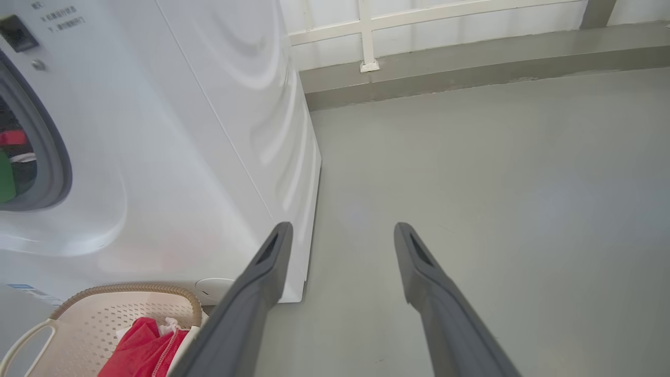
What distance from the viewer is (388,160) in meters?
0.682

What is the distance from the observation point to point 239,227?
0.927 feet

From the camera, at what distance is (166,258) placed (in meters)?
0.342

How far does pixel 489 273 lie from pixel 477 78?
26.43 inches

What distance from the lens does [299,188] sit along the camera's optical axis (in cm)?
47.5

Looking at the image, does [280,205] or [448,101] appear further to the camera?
[448,101]

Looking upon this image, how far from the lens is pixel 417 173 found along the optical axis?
62.7 centimetres

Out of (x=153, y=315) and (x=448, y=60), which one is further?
(x=448, y=60)

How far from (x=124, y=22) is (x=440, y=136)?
0.698 meters

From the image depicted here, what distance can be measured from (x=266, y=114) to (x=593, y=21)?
1.258 m

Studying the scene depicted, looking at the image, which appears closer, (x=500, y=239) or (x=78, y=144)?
(x=78, y=144)

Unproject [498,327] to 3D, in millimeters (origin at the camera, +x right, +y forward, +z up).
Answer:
(242, 368, -206)

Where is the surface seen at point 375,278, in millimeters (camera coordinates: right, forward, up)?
(76, 463, -165)

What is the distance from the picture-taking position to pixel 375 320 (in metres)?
0.412

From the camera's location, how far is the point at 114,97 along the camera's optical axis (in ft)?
0.588

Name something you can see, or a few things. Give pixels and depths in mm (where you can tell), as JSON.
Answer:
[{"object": "low grey kerb", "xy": [471, 63], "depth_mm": 834}, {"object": "white panelled wall", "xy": [444, 25]}]

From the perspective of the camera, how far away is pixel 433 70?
85.0cm

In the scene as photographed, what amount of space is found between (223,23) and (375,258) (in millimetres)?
428
